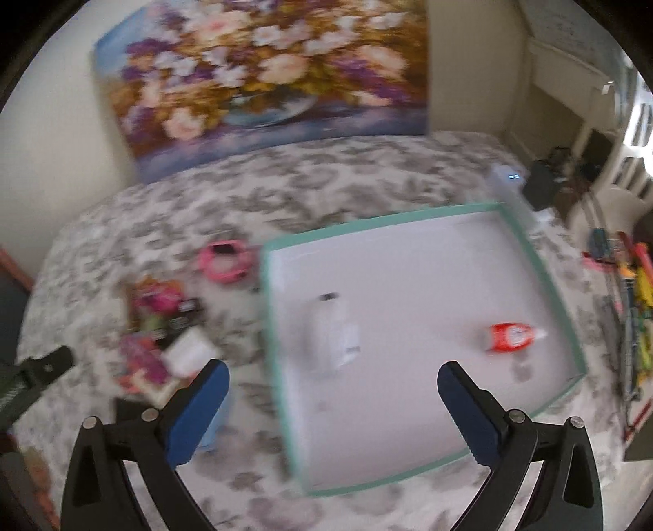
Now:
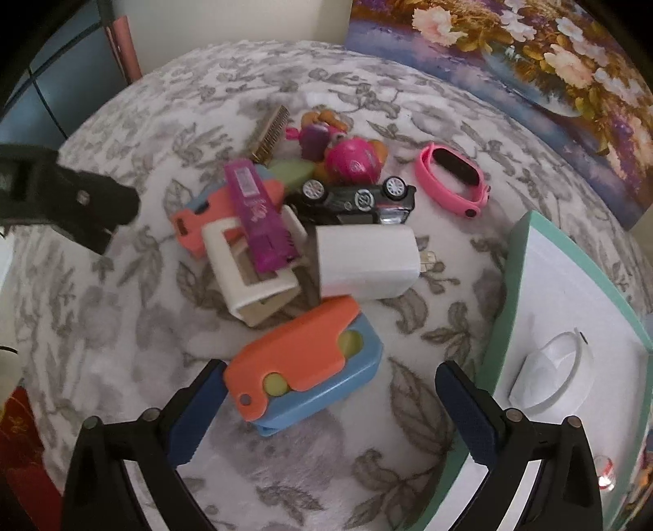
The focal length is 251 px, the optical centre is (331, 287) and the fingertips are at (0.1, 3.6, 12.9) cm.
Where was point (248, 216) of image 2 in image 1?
[145, 364]
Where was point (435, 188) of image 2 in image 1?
[217, 277]
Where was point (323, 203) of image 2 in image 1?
[166, 337]
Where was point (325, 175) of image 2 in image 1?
[162, 318]
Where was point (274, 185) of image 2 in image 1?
[148, 339]
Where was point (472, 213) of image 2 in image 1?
[243, 274]
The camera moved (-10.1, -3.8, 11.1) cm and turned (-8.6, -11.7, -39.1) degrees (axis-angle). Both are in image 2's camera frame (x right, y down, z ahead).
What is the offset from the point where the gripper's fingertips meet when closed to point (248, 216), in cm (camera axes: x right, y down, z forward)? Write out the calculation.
In image 1: (145, 364)
Lens distortion: too large to triangulate
Estimated depth ~ 11.2 cm
Right of the camera ~ -4.0 cm
Down from the camera ~ -3.4 cm
From the fingertips = (right, down, depth) - fingertips = (-4.0, -3.4, 11.2) - (0.1, 3.6, 12.9) = (-4.1, -7.0, -1.7) cm
Is that point where the fingertips would close? no
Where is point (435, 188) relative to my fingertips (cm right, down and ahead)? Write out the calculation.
In image 1: (217, 277)
Lens distortion: too large to triangulate
Estimated depth ~ 15.2 cm
Right of the camera ~ 7.2 cm
Down from the camera ~ -6.8 cm
From the fingertips = (right, down, depth) - fingertips = (7.2, -6.8, 15.2) - (0.1, 3.6, 12.9) = (7.1, -10.4, 2.3) cm
Is that point where the fingertips would close? no
